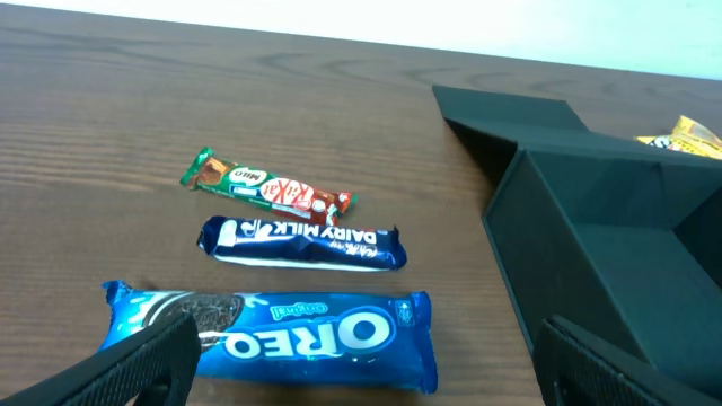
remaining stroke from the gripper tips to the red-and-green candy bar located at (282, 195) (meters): 0.19
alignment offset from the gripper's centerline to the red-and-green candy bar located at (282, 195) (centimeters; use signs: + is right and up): (-6, -5)
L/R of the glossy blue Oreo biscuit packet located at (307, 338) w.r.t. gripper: left
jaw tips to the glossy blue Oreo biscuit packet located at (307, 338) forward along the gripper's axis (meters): 0.07
